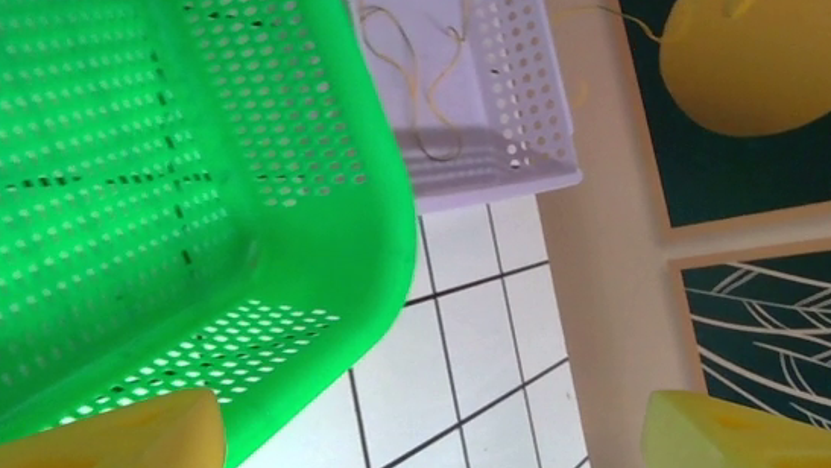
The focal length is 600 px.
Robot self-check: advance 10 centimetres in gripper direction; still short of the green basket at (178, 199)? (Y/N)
Y
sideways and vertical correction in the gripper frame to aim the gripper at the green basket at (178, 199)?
Left 13 centimetres and down 7 centimetres
